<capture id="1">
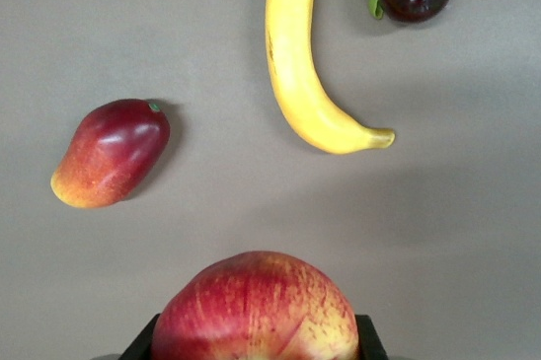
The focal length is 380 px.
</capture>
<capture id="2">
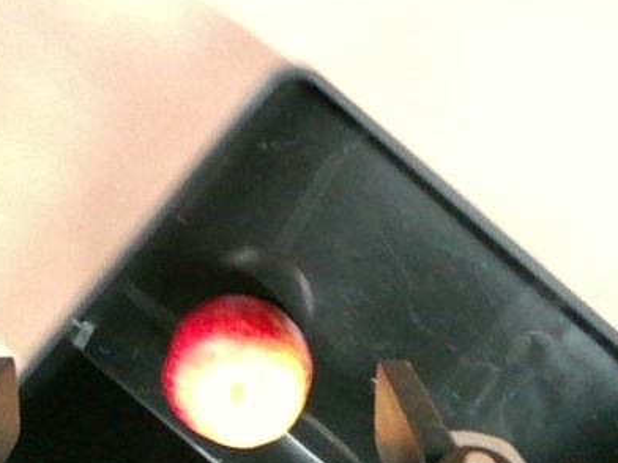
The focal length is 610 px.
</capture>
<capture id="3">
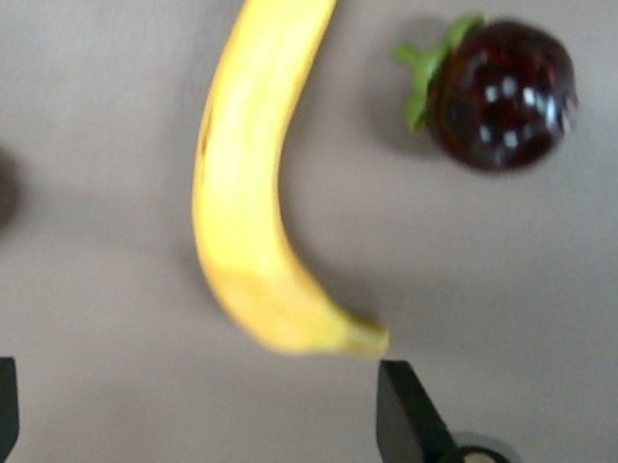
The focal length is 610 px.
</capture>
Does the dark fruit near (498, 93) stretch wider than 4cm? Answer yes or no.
Yes.

